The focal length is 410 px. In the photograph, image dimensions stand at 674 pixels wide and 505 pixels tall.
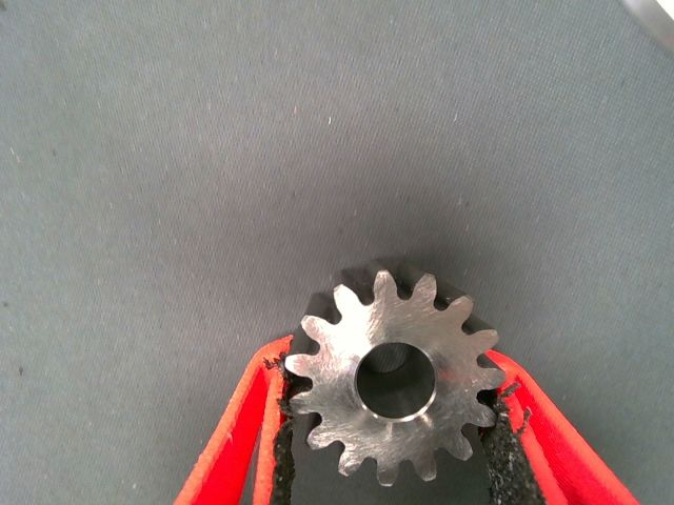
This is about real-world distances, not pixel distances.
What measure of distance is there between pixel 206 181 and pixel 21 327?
61 mm

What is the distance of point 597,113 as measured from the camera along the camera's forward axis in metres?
0.102

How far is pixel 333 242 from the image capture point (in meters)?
0.103

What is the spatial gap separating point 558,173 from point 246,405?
3.60 inches

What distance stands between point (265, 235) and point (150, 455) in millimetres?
65

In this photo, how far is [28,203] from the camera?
0.332ft

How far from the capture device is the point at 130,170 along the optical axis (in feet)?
0.330

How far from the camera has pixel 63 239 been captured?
4.01 inches

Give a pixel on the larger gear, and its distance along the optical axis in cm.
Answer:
(335, 371), 7.5 cm

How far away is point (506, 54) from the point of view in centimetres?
10.0

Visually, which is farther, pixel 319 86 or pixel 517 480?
pixel 319 86

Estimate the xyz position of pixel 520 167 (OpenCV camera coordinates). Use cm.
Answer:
(4.4, -2.3, 10.3)

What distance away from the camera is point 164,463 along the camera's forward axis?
10.7cm

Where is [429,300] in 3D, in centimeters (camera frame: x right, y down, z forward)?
(1.5, 0.8, 7.4)

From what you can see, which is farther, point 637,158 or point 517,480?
point 637,158

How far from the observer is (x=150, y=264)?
10.2 cm

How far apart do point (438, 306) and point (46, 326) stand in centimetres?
9.7
